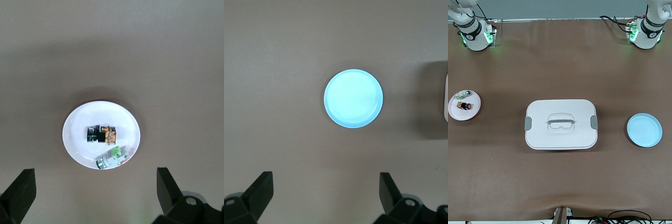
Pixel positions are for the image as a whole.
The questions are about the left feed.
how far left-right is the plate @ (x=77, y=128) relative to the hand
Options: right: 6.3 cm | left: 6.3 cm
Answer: left: 6.3 cm
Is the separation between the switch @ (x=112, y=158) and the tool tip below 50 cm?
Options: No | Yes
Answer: Yes
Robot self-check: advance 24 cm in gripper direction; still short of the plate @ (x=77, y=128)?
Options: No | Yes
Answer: Yes
